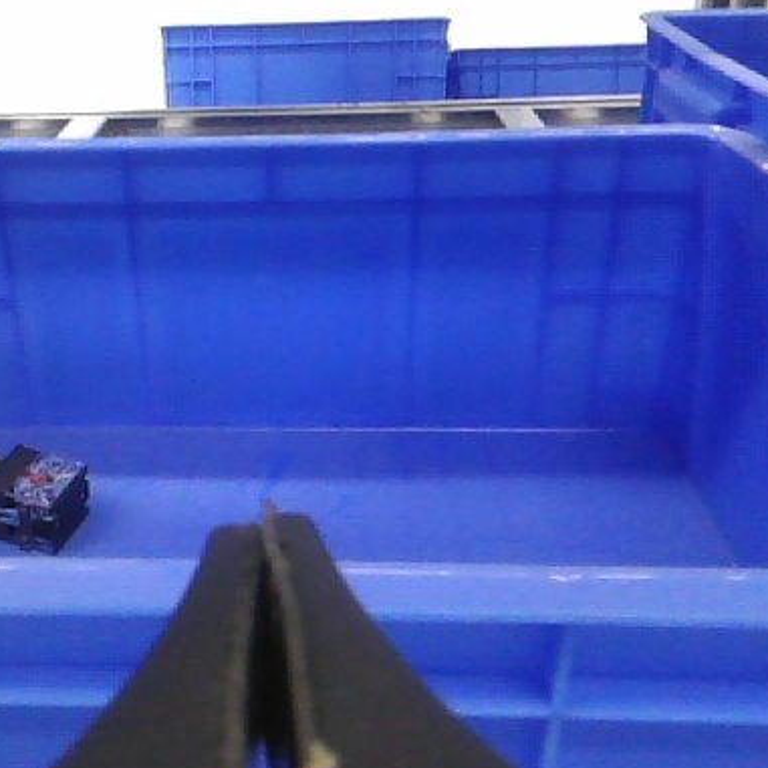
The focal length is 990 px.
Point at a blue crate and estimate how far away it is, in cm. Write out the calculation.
Position in the image: (319, 63)
Opposite edges: (167, 67), (447, 58)
Size in pixels = √((447 − 167)² + (67 − 58)²) = 280 px
True size ≈ 42.2 cm
Depth = focal length × true size / size in pixels = 990 × 42.2 / 280 = 149.2 cm
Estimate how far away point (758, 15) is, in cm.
73.4
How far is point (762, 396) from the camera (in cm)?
40.4
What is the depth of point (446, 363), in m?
0.510
